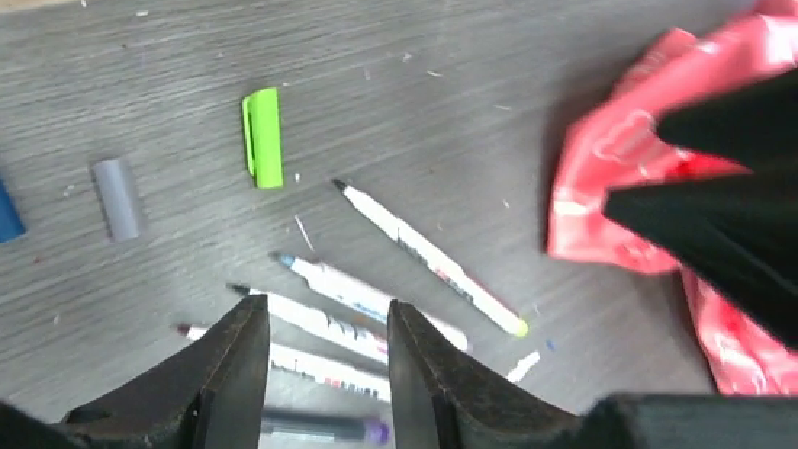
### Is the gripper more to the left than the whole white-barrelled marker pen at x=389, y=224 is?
Yes

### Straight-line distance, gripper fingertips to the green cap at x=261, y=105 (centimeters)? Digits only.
11.9

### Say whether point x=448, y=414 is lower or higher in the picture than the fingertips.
Lower

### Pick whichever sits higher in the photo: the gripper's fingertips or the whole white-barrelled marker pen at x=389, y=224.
The whole white-barrelled marker pen at x=389, y=224

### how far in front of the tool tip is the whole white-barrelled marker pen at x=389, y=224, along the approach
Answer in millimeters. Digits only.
97

